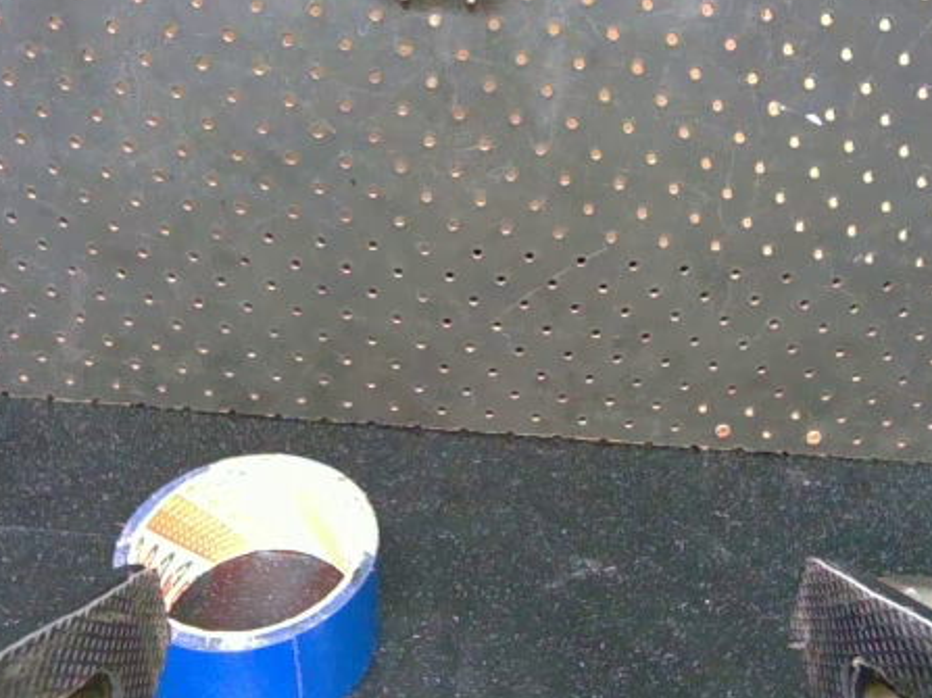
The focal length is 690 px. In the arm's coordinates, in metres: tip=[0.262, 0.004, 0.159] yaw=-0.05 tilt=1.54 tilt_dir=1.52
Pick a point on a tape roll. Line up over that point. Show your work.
Tape roll: at (261, 678)
Where the gripper would land: below the image
Error right in the image ≈ -0.061 m
Error up in the image ≈ 0.062 m
Image right, in the arm's axes = (cos(yaw), sin(yaw)) = (cos(-0.05), sin(-0.05)) = (0.999, -0.050)
Image up, in the arm's axes = (-sin(yaw), cos(yaw)) = (0.050, 0.999)
Move = error right · image right + error up · image up = -0.061 · (0.999, -0.050) + 0.062 · (0.050, 0.999) = (-0.058, 0.065) m
Goal = tip + move = (0.262, 0.004) + (-0.058, 0.065) = (0.204, 0.069) m
Distance to move = √((-0.058)² + 0.065²) = 0.087 m
Lined up already (within 0.02 m)? 0.087 ≥ 0.02, so no
